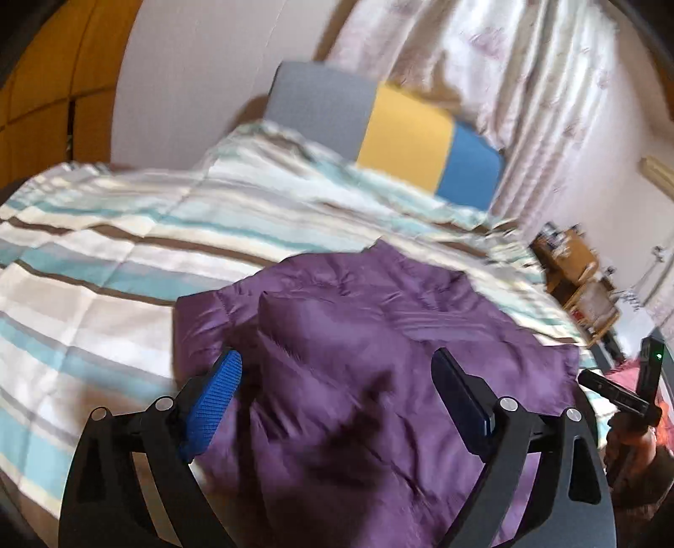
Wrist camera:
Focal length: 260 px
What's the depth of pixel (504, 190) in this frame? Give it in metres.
1.155
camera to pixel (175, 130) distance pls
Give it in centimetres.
97.3
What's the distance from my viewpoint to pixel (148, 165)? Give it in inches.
41.5
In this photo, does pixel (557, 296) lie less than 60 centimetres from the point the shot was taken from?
No
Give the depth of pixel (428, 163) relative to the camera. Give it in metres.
0.961
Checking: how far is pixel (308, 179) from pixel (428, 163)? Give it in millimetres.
661
